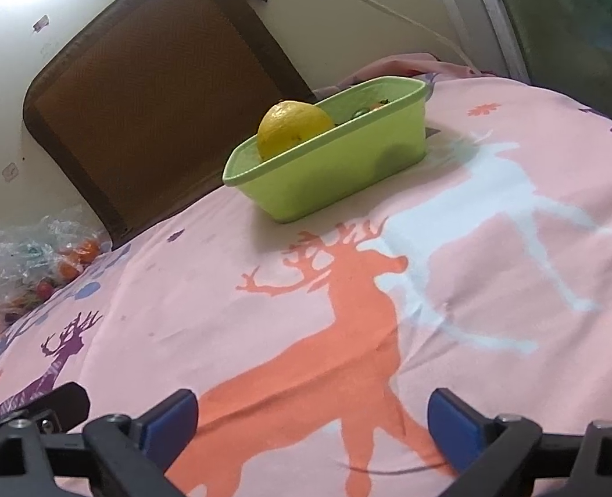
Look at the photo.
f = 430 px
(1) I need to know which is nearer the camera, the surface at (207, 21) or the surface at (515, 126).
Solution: The surface at (515, 126)
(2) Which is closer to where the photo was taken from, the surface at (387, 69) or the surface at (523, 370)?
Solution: The surface at (523, 370)
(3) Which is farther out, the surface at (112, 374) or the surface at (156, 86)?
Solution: The surface at (156, 86)
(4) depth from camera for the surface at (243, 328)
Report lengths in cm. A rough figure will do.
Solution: 25 cm
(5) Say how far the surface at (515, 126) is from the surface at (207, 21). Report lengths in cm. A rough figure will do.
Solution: 46 cm
